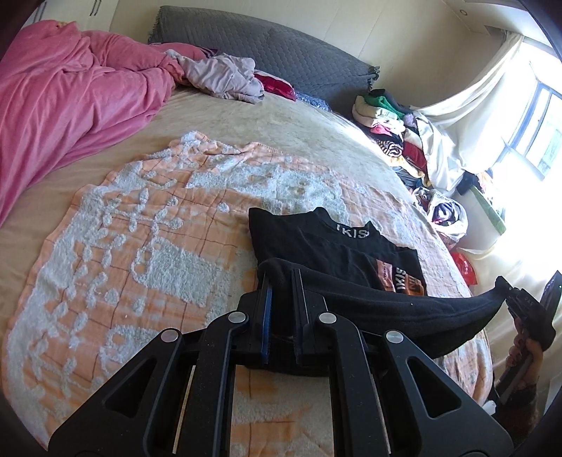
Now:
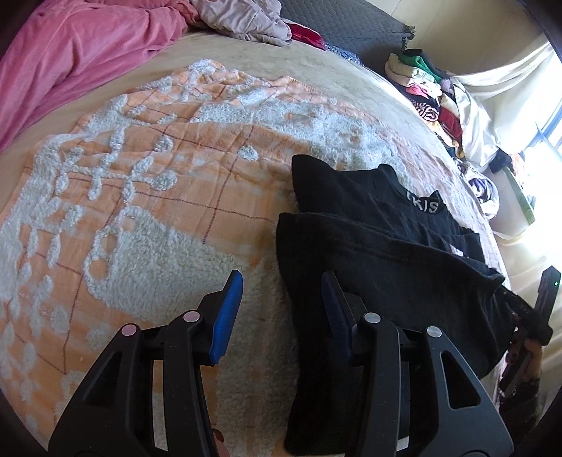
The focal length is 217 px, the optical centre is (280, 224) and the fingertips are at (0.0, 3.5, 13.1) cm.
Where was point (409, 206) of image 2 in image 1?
[337, 234]
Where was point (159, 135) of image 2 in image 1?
[169, 195]
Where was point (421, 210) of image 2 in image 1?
[350, 237]
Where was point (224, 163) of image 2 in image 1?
[209, 214]
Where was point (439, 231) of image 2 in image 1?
[368, 250]
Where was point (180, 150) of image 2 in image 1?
[182, 206]
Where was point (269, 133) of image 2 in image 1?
[235, 194]
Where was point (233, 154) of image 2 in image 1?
[213, 208]
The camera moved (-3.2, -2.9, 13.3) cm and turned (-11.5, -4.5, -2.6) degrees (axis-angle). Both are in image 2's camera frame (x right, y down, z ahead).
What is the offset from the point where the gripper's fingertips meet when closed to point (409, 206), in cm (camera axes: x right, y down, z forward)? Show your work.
In image 1: (337, 234)
Lens distortion: too large to triangulate
Depth by eye ~ 24.9 cm
Right of the camera ~ 17.1 cm
Down from the camera ~ -2.3 cm
From the fingertips = (right, down, depth) - fingertips = (17.1, -2.3, 24.9) - (0.0, 3.5, 13.1) = (17.1, -5.8, 11.8) cm
Between the fingers? no
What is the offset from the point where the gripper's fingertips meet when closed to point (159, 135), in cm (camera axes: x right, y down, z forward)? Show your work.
In image 1: (169, 195)
Lens distortion: too large to triangulate
Depth by eye ~ 16.4 cm
Right of the camera ~ -11.1 cm
Down from the camera ~ -8.1 cm
From the fingertips = (right, down, depth) - fingertips = (-11.1, -8.1, 16.4) - (0.0, 3.5, 13.1) = (-11.1, -11.6, 3.3) cm
Between the fingers? no
